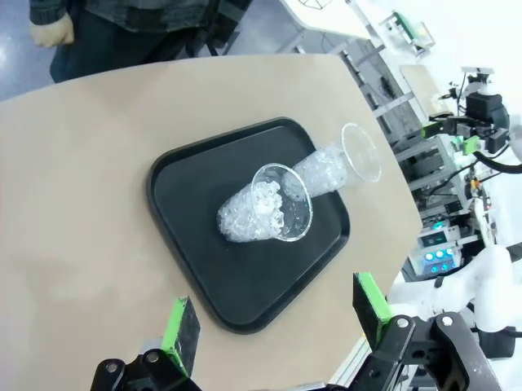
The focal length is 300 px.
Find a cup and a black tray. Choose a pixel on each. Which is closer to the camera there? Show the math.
Cup: pixel (271, 208), depth ≈ 35.0 cm
Black tray: pixel (245, 281), depth ≈ 39.8 cm
Comparison: 35.0 < 39.8
Closer to the camera: cup
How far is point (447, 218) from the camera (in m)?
2.271
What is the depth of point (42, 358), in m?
0.215
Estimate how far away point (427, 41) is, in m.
1.999
